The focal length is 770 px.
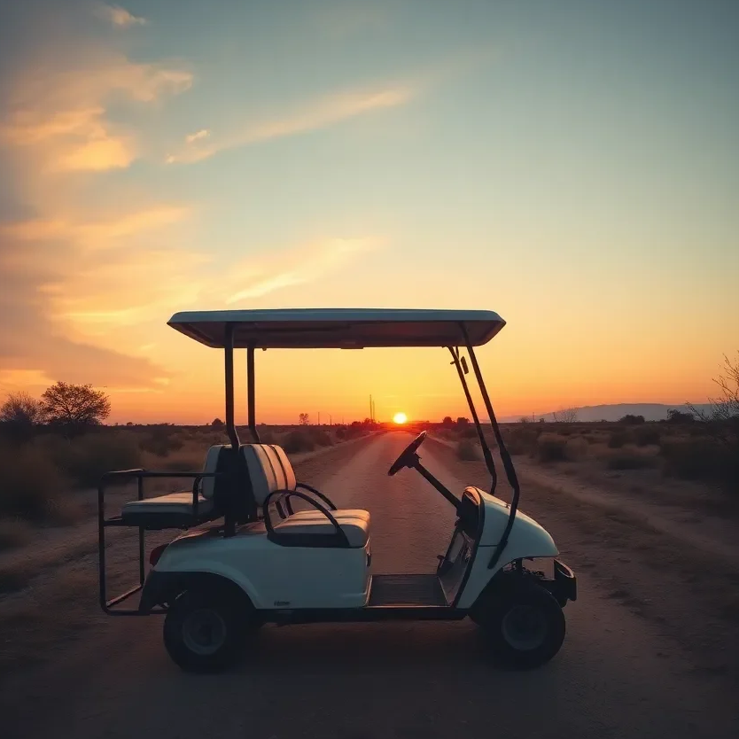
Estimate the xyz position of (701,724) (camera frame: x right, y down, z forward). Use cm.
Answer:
(198, 212, 454)

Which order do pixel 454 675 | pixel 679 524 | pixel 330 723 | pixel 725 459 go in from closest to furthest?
1. pixel 330 723
2. pixel 454 675
3. pixel 679 524
4. pixel 725 459

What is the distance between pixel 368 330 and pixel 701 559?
6.00 m

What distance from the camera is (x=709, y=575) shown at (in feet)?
29.1

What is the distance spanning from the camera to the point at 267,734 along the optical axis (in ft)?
14.5

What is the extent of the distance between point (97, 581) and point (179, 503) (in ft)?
13.8

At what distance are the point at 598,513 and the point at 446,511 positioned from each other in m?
2.93

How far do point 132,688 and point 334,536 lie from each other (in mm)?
1756

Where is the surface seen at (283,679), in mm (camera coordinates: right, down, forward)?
(-613, 2219, 5402)

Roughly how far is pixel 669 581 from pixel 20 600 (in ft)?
23.8

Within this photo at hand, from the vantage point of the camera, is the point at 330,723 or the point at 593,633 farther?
the point at 593,633

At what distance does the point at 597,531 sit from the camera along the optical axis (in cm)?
1254

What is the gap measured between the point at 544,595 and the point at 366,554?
1.35 metres

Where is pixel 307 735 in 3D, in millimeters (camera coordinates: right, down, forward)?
(-359, 2133, 4381)

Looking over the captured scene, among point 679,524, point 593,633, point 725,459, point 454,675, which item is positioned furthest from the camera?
point 725,459

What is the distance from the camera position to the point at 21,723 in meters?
4.70

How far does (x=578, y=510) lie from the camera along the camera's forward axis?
15389 mm

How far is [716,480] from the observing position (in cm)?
1796

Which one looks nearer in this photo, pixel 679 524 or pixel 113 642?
pixel 113 642

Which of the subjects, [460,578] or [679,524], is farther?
[679,524]

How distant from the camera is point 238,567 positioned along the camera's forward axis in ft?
18.2

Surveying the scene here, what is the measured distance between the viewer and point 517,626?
18.4ft

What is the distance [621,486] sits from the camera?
2130 centimetres
